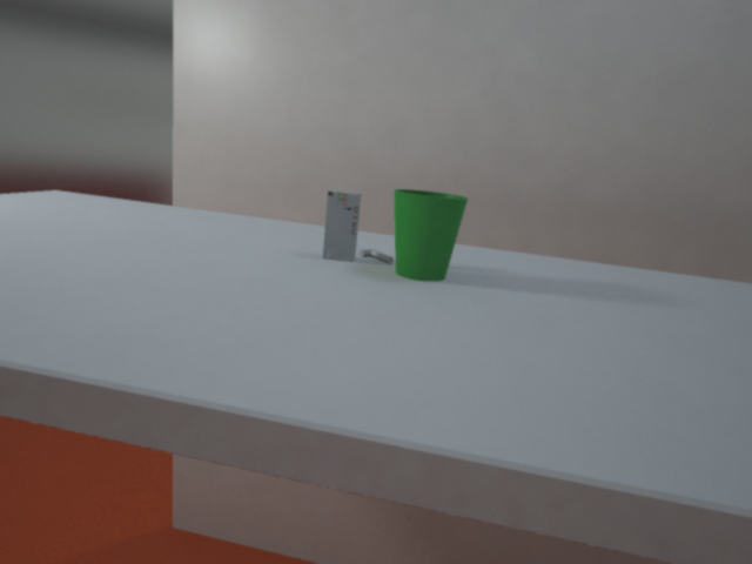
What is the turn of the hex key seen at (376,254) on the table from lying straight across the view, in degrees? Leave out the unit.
53
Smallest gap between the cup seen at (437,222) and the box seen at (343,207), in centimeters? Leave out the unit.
4
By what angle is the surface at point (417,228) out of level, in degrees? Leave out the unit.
82
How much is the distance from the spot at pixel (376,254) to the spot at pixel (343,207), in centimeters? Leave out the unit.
7
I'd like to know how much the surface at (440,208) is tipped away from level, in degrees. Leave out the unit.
82
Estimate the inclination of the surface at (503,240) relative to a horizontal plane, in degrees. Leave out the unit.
90
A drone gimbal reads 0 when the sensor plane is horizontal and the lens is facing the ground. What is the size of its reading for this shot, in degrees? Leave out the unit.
75
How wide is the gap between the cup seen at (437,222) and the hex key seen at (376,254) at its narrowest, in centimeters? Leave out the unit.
2
